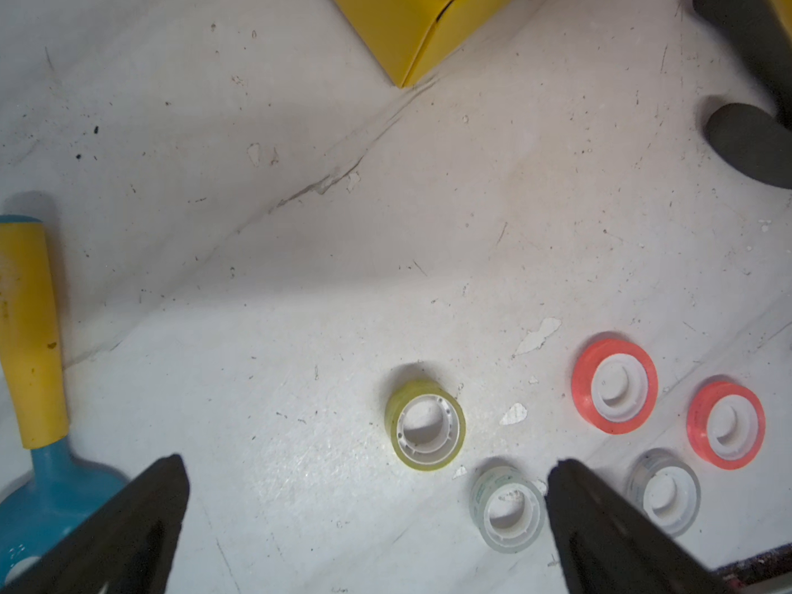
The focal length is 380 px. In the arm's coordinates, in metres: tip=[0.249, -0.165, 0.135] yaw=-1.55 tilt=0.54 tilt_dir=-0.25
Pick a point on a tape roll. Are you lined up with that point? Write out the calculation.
Tape roll: at (423, 412)
Where the gripper would land: (338, 373)
Offset right in the picture ≈ 0.051 m
Offset up in the picture ≈ -0.023 m
Picture right, in the arm's axes = (cos(yaw), sin(yaw)) = (cos(-1.55), sin(-1.55)) = (0.021, -1.000)
Picture up, in the arm's axes = (-sin(yaw), cos(yaw)) = (1.000, 0.021)
Move = offset right × picture right + offset up × picture up = 0.051 × (0.021, -1.000) + (-0.023) × (1.000, 0.021) = (-0.022, -0.051) m
New position = tip + move = (0.249, -0.165) + (-0.022, -0.051) = (0.227, -0.216) m
Distance to move = √((-0.022)² + (-0.051)²) = 0.056 m
Lined up (within 0.02 m)? 0.056 ≥ 0.02, so no
